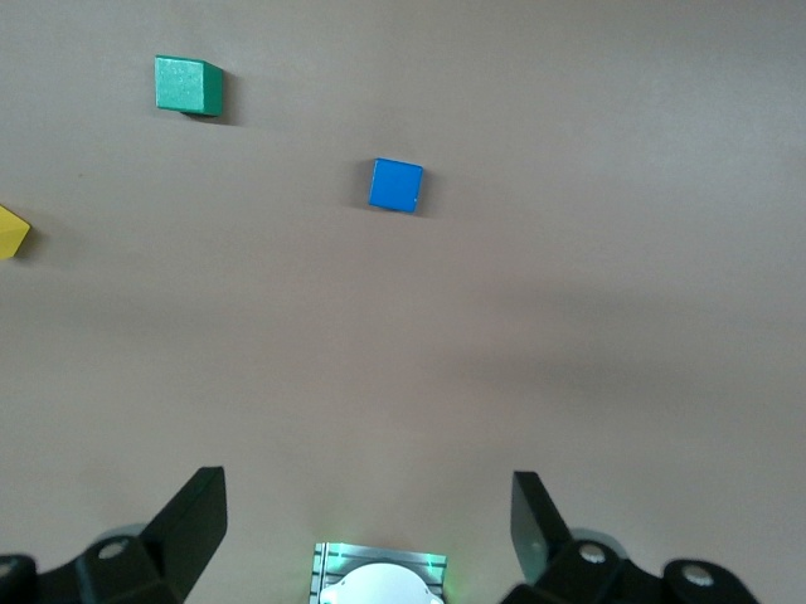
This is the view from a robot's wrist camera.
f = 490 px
Suppose the block at (189, 84) gets nudged to the right in the picture; would it end up more centred?
A. no B. yes
=> B. yes
To check whether a tray fits between them, you run a ruler from the yellow cube at (15, 227) toward the block at (189, 84). Which way in the picture does it point, left or right?
A. right B. left
=> A. right
Suppose the gripper picks items starting from the bottom of the frame and working up. Which of the yellow cube at (15, 227) or the block at (189, 84) does it pick second?
A. the yellow cube B. the block
=> B. the block
